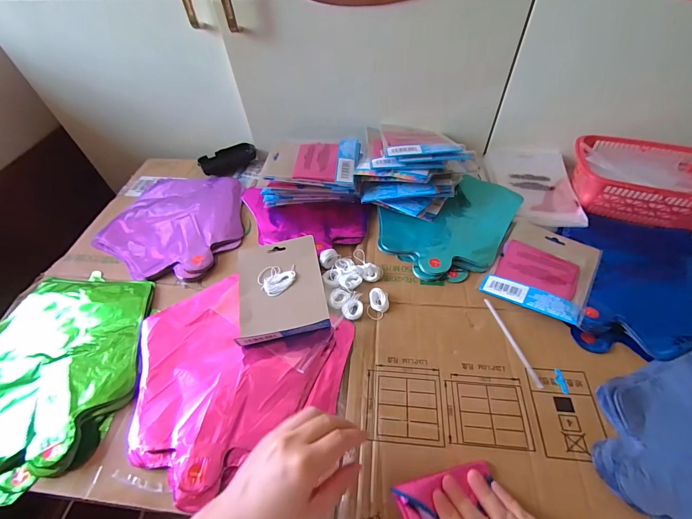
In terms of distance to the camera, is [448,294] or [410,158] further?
[410,158]

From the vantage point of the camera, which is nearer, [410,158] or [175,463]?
[175,463]

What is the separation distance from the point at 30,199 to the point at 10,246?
0.13m

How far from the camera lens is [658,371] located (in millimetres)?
365

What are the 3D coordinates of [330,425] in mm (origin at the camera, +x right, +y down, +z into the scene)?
(-14, 142, 277)

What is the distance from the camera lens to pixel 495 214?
1.733ft

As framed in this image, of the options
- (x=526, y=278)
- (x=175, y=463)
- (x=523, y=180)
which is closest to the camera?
(x=175, y=463)

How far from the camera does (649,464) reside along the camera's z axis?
0.30 meters

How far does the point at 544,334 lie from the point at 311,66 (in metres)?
0.62

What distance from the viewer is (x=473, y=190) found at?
588 millimetres

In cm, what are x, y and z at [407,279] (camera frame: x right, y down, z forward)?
(8.8, 2.8, 46.4)

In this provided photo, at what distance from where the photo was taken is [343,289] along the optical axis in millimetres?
443

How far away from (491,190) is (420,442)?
1.400ft

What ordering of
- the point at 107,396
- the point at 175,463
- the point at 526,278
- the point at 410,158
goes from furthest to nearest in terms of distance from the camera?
the point at 410,158, the point at 526,278, the point at 107,396, the point at 175,463

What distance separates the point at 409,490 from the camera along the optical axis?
0.31 meters

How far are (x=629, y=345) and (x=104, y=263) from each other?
74.4cm

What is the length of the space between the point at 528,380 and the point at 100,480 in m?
0.47

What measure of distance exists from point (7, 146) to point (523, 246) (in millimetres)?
1338

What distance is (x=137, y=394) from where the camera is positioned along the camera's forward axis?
0.37m

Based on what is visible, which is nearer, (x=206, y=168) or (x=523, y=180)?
(x=523, y=180)

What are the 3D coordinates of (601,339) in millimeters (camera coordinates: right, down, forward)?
(313, 98, 396)

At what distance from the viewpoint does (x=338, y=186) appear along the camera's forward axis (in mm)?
519

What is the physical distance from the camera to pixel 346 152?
0.55 metres
